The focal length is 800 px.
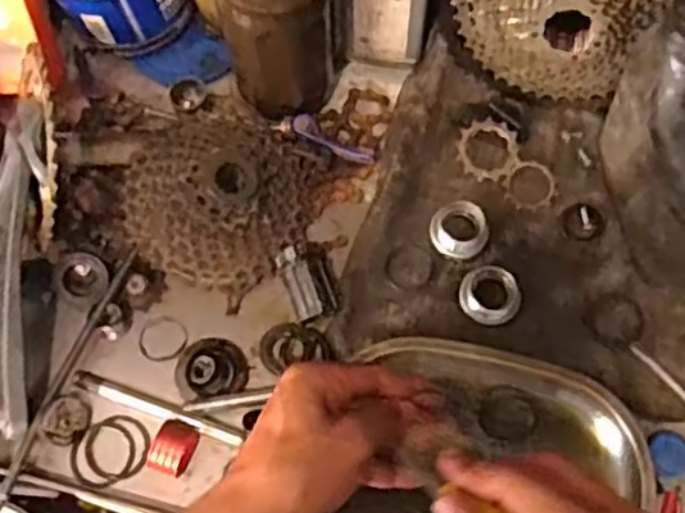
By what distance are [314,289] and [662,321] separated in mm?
254

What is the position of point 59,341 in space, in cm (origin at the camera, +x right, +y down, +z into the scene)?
(-19.8, 5.9, 57.7)

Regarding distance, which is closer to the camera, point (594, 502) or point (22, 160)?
point (594, 502)

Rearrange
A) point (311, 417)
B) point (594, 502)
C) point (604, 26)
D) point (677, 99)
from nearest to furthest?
point (594, 502) → point (311, 417) → point (677, 99) → point (604, 26)

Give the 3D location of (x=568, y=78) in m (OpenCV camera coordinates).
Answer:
(0.172, -0.135, 0.595)

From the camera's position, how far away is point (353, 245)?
1.984 feet

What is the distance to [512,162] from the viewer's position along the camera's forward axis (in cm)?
61.9

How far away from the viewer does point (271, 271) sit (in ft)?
1.93

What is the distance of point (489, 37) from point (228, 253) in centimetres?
24.6

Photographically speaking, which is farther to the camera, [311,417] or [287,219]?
[287,219]

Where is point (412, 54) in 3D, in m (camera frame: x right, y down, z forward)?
(0.055, -0.159, 0.620)

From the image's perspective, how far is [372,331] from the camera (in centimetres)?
57.6

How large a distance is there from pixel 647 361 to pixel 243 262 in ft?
0.97

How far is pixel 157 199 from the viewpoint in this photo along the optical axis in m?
0.57

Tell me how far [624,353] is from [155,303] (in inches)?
13.26

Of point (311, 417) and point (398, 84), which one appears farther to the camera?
point (398, 84)

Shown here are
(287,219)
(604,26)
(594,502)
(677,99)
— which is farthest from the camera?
(287,219)

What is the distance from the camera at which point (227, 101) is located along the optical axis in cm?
63.3

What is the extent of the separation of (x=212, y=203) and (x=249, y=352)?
109 millimetres

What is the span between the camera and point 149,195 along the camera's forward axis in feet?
1.87

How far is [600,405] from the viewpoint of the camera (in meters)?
0.53

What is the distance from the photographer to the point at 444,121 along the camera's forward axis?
638mm

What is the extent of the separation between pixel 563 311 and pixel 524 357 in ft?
0.18
